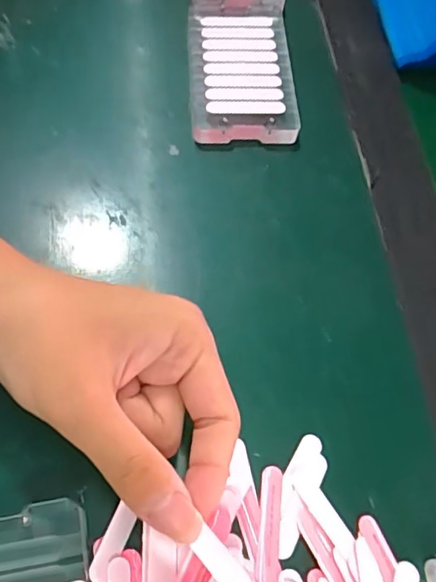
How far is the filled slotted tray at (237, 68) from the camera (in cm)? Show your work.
Edges: (244, 14), (244, 142)
Physical size: about 8.8 cm
Size in pixels = 142 - 14 = 128 px
Focal length: about 510 px
Depth = focal length * physical size / size in pixels = 510 * 8.8 / 128 = 35.1 cm
